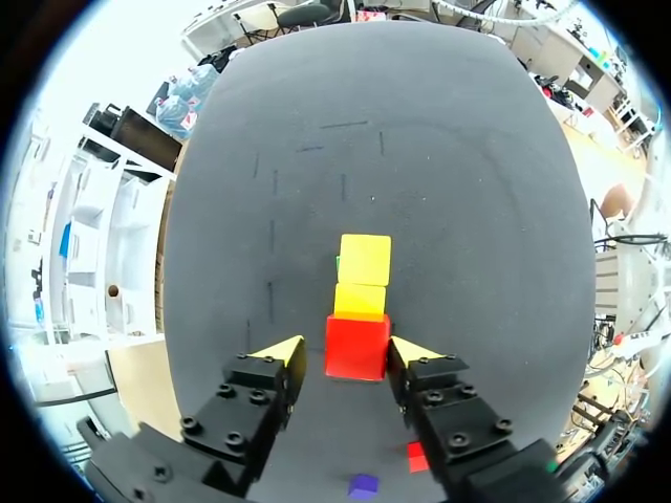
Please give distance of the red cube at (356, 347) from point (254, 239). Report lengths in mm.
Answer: 193 millimetres
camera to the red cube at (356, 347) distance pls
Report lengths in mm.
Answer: 102 millimetres
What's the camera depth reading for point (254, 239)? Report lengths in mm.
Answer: 244 millimetres
